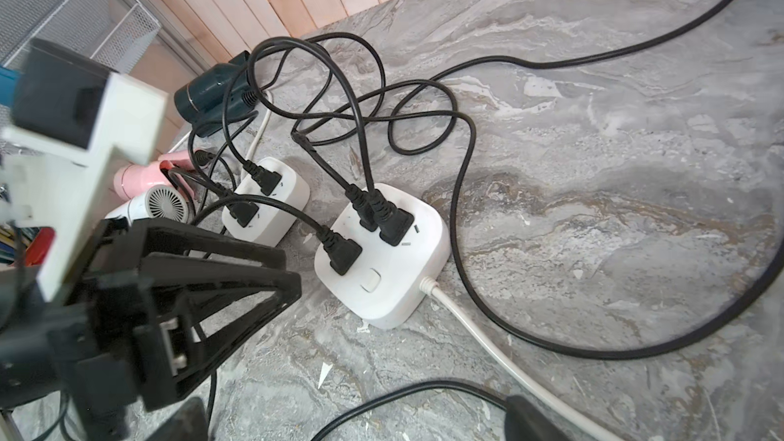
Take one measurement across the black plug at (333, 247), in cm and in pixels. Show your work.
Real size ≈ 3.5 cm
Opposite edges: (318, 236), (353, 263)
Apparent size = √((353 − 318)² + (263 − 236)²) = 44 px
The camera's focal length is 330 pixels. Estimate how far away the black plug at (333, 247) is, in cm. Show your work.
Depth = focal length × real size ÷ apparent size = 330 × 3.5 ÷ 44 = 26.2 cm
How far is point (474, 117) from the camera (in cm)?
31.6
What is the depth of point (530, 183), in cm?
25.7
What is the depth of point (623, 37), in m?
0.272
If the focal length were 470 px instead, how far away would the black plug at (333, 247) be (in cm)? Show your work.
Depth = focal length × real size ÷ apparent size = 470 × 3.5 ÷ 44 = 37.4 cm
